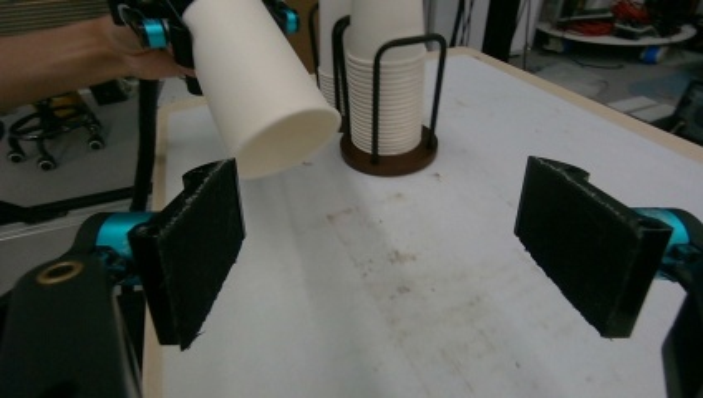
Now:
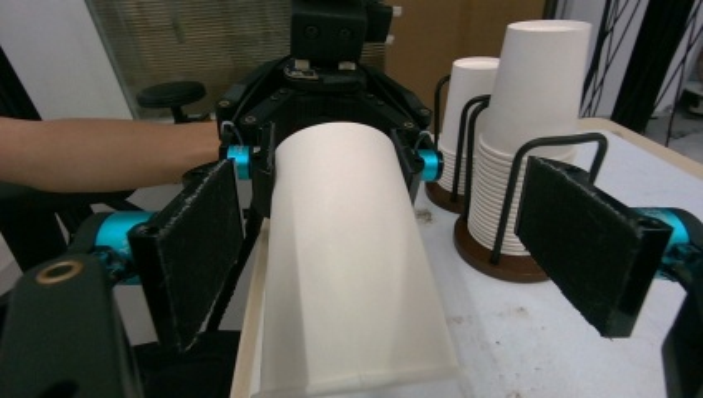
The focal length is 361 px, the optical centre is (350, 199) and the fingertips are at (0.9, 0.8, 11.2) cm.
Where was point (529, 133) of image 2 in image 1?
[383, 39]
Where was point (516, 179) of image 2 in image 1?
[378, 83]
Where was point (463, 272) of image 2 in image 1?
[350, 176]
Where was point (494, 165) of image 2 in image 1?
[360, 72]
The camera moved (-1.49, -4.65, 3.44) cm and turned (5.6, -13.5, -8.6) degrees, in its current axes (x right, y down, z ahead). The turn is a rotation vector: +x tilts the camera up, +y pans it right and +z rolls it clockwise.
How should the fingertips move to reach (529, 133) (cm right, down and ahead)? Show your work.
Same point in image 1: (383, 39)
Lens distortion: small
Corrected for the turn = (383, 39) rotated by (-5.6, 13.5, 8.6) degrees = (491, 85)
Shift in y = 85 − 133 = -48 px
Pixels from centre = 85 − 199 = -114 px
Depth = (focal length × move down − pixels from centre × move ahead) ÷ shift = (361 × (-4.65) − (-114) × 3.44) ÷ (-48) = (-1678.65 − (-392.16)) ÷ (-48) = -1286.49 ÷ (-48) = 26.8 cm
Right of the camera ≈ 13.4 cm
Down from the camera ≈ -5.0 cm
Offset = (right, down, depth) − fingertips = (13.4, -5.0, 26.8) − (0.9, 0.8, 11.2) = (12.5, -5.8, 15.6) cm
Between the fingers? no
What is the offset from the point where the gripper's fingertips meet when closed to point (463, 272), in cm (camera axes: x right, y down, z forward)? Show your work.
Same point in image 1: (350, 176)
Lens distortion: small
Corrected for the turn = (350, 176) rotated by (-5.6, 13.5, 8.6) degrees = (437, 218)
Shift in y = 218 − 272 = -54 px
Pixels from centre = 218 − 199 = 19 px
Depth = (focal length × move down − pixels from centre × move ahead) ÷ shift = (361 × (-4.65) − 19 × 3.44) ÷ (-54) = (-1678.65 − 65.36) ÷ (-54) = -1744.01 ÷ (-54) = 32.3 cm
Right of the camera = (x − centre x) × depth ÷ focal length = (463 − 350) × 32.3 ÷ 361 = 10.1 cm
Down from the camera = (y − centre y) × depth ÷ focal length = (272 − 199) × 32.3 ÷ 361 = 6.5 cm
Offset = (right, down, depth) − fingertips = (10.1, 6.5, 32.3) − (0.9, 0.8, 11.2) = (9.2, 5.7, 21.1) cm
Between the fingers? no
